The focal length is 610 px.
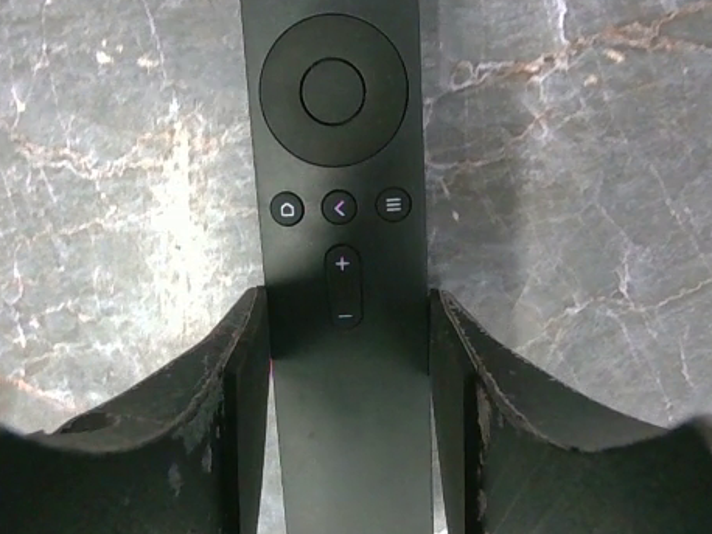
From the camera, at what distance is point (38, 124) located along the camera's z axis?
0.149 meters

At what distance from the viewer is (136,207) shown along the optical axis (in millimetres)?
153

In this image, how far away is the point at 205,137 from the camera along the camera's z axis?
146 mm

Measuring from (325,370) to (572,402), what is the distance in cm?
7.3

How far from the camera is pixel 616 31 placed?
5.22 inches

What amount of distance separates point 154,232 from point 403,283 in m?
0.065

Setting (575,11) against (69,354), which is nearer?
(575,11)

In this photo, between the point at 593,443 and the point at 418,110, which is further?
the point at 418,110

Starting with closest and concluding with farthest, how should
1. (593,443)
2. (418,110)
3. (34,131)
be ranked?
(593,443)
(418,110)
(34,131)

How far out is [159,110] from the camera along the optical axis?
0.145 meters

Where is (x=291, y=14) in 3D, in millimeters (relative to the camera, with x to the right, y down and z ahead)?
(-13, -53, 124)

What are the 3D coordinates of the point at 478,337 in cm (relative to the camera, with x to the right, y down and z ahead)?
(2.2, 1.3, 11.1)

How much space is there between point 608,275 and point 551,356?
0.025m

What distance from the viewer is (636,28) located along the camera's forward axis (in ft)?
0.433

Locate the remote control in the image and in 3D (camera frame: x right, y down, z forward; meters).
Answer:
[339, 166], at (-0.004, -0.022, 0.132)

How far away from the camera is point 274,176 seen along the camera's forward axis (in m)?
0.134

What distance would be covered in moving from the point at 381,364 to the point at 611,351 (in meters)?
0.059

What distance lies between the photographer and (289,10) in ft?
0.405
